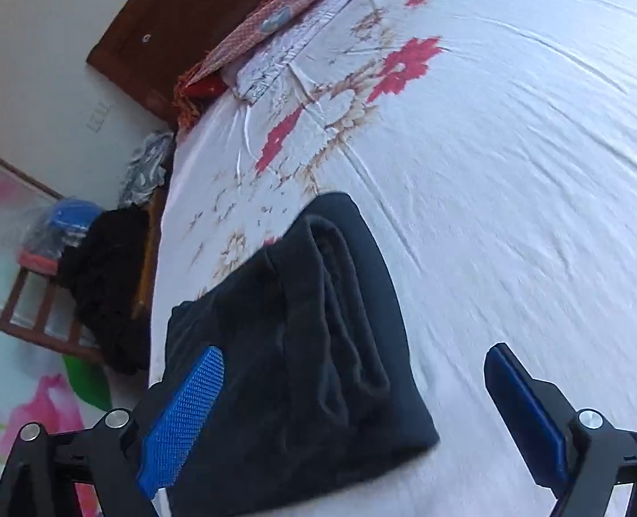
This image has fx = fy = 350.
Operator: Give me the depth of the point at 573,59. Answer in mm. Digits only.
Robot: 190
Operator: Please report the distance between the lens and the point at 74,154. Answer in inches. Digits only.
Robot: 59.1
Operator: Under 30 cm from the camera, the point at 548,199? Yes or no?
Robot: Yes
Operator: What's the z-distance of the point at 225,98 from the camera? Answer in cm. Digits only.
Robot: 99.2
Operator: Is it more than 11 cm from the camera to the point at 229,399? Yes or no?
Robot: Yes
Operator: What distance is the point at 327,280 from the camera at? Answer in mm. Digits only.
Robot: 209
